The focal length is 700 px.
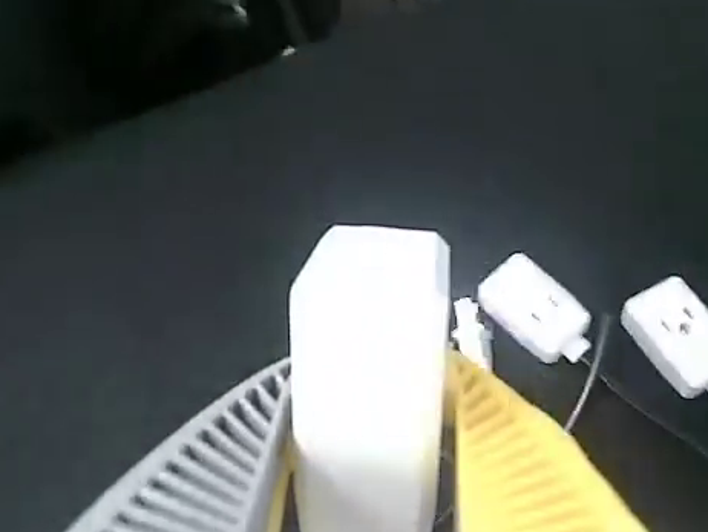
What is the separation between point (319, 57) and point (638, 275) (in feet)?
0.80

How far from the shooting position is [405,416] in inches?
3.87

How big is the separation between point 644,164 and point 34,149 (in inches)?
15.99

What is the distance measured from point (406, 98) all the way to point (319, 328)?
1.149 ft

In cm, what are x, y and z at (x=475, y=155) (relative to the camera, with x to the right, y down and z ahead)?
(7.0, -6.3, 39.5)

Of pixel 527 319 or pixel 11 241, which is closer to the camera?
pixel 527 319

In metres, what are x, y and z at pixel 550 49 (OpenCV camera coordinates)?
(0.119, -0.131, 0.418)

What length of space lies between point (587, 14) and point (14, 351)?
39.3 centimetres

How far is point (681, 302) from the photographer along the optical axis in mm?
314

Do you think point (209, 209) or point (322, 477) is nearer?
point (322, 477)

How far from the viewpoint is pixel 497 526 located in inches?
3.33

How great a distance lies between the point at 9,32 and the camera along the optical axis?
1.468 ft

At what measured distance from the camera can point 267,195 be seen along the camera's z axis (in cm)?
41.3

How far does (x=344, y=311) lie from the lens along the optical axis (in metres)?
0.09

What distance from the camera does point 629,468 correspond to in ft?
1.00

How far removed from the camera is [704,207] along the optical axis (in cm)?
35.1

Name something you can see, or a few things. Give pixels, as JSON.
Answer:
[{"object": "white cord-end block", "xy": [363, 339]}]

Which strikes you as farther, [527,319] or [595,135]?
[595,135]
